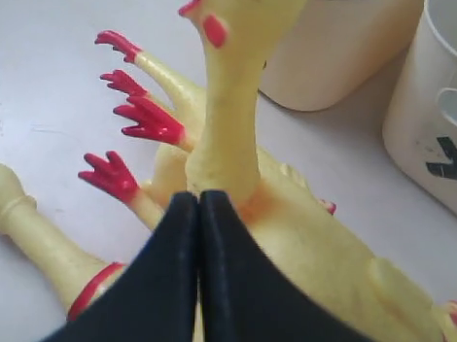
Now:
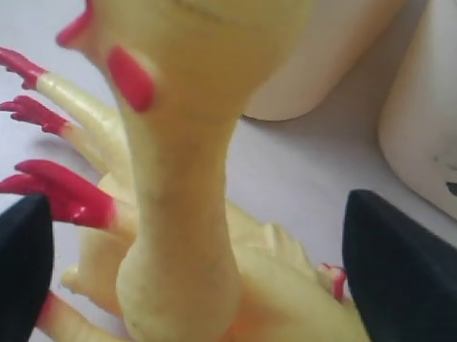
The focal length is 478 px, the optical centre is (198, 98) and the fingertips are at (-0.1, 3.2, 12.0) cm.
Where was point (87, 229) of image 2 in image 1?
[164, 148]
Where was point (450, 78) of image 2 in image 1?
[424, 78]
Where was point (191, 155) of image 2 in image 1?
[239, 74]
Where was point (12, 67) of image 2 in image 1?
[119, 46]
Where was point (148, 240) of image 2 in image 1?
[210, 131]
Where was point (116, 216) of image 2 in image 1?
[184, 136]
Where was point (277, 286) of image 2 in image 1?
[282, 186]
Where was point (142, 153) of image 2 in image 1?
[214, 73]
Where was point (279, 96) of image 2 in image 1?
[303, 90]
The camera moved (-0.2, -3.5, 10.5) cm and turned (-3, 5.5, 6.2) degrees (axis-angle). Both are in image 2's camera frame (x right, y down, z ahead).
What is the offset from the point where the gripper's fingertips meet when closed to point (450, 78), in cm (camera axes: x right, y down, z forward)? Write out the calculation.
Same point in image 1: (424, 78)
Lens distortion: small
Corrected for the turn = (424, 78) rotated by (3, -5.5, -6.2) degrees = (366, 33)
Shift in x = 366 − 450 = -84 px
Pixels from centre = 366 − 198 = 168 px
Depth = (focal length × move right − pixels from centre × move ahead) ÷ shift = (478 × (-0.2) − 168 × 10.5) ÷ (-84) = (-95.6 − 1764) ÷ (-84) = -1859.6 ÷ (-84) = 22.1 cm
Right of the camera ≈ 11.5 cm
Down from the camera ≈ -0.9 cm
From the fingertips = (right, down, depth) − fingertips = (11.5, -0.9, 22.1) − (-0.1, 3.2, 12.0) = (11.6, -4.1, 10.1) cm
Would closing now pinch that exact spot? no
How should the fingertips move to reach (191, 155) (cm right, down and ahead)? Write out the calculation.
Same point in image 1: (239, 74)
Lens distortion: small
Corrected for the turn = (239, 74) rotated by (3, -5.5, -6.2) degrees = (189, 47)
Shift in y = 47 − 155 = -108 px
Pixels from centre = 47 − 98 = -51 px
Depth = (focal length × move down − pixels from centre × move ahead) ÷ shift = (478 × (-3.5) − (-51) × 10.5) ÷ (-108) = (-1673 − (-535.5)) ÷ (-108) = -1137.5 ÷ (-108) = 10.5 cm
Right of the camera = (x − centre x) × depth ÷ focal length = (191 − 198) × 10.5 ÷ 478 = -0.2 cm
Down from the camera = (y − centre y) × depth ÷ focal length = (155 − 98) × 10.5 ÷ 478 = 1.3 cm
From the fingertips = (right, down, depth) − fingertips = (-0.2, 1.3, 10.5) − (-0.1, 3.2, 12.0) = (-0.1, -1.9, -1.5) cm
Would closing now pinch that exact spot? no
